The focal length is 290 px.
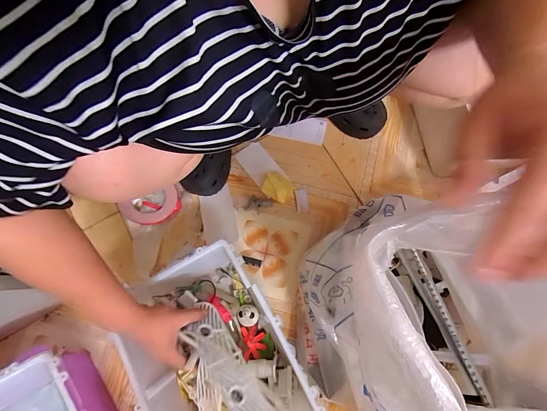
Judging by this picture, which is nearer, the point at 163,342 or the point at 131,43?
the point at 131,43

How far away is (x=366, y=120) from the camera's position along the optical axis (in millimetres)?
666

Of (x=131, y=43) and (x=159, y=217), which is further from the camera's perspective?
(x=159, y=217)

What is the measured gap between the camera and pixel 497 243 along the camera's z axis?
0.498ft

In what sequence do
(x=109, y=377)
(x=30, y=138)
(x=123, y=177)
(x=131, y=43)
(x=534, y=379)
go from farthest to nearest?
(x=109, y=377) > (x=534, y=379) > (x=123, y=177) > (x=30, y=138) > (x=131, y=43)

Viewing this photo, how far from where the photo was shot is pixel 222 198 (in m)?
0.677

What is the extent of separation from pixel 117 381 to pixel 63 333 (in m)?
0.153

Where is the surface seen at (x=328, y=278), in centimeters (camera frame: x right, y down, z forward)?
(7.9, 10.4, 41.7)

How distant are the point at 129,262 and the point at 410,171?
0.696 m

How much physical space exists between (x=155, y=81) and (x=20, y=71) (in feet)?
0.253

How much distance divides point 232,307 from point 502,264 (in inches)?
21.45

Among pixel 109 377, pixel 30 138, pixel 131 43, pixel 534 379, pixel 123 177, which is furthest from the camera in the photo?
pixel 109 377

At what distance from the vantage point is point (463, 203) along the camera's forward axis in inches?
6.66

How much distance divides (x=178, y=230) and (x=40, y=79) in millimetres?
504

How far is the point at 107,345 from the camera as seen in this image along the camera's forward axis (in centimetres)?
62.1

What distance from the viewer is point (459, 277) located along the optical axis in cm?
52.9

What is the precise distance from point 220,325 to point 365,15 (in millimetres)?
492

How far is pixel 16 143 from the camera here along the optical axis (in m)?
0.222

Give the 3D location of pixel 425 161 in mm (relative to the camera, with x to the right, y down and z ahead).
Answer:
(369, -107, 698)

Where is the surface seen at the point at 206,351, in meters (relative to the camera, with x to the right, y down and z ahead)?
(-0.106, 0.232, 0.470)

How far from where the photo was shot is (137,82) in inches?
8.40

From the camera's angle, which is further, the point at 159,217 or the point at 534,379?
the point at 159,217

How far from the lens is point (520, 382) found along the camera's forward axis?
0.421 meters
